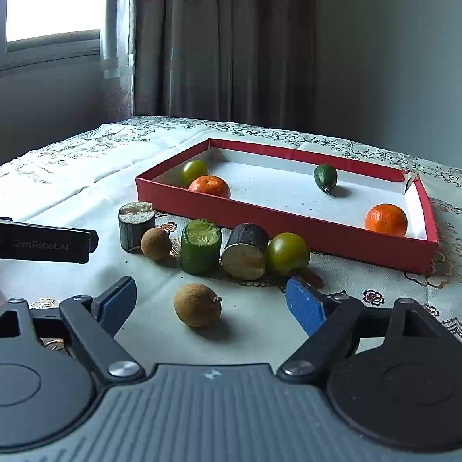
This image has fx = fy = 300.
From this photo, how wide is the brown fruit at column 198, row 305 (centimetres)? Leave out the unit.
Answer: 2.9
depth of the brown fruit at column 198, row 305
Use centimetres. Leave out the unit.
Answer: 17.7
